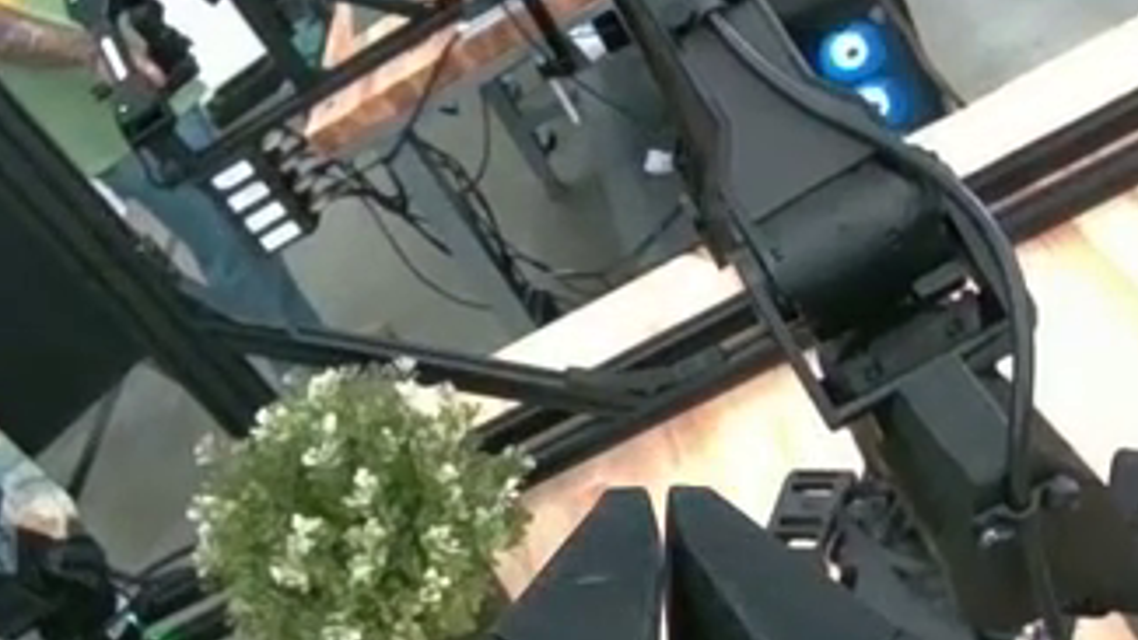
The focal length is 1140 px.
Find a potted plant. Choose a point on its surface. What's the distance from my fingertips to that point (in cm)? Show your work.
Where the fingertips would meet: at (679, 543), depth ≈ 10.9 cm
Potted plant: at (355, 515), depth ≈ 57.9 cm
Forward = object depth - fingertip depth = 57.9 - 10.9 = 47.0 cm
Right of the fingertips ≈ -11.8 cm
Down from the fingertips ≈ 6.6 cm
Straight-line distance = √(forward² + right² + down²) = √(47.0² + (-11.8)² + 6.6²) = 48.9 cm
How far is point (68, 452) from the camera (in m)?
3.485
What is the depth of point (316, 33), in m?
2.178
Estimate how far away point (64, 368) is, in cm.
339.7
